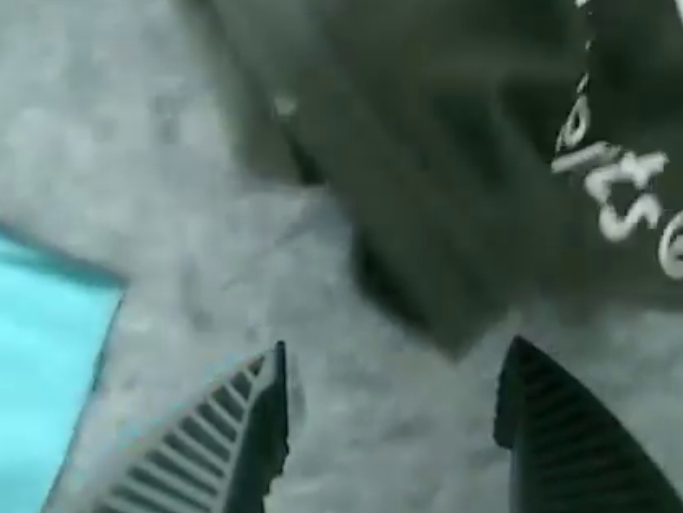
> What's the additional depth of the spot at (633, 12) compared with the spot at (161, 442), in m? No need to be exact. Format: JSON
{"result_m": 0.08}
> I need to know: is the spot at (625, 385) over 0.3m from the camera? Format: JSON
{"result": false}
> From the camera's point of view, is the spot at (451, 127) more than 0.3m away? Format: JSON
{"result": false}
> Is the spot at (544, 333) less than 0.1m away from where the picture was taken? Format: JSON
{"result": false}
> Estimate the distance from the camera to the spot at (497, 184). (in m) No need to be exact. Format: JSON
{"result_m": 0.18}
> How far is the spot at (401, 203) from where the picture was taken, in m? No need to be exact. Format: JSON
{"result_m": 0.18}
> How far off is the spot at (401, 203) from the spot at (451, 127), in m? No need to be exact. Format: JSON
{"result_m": 0.02}
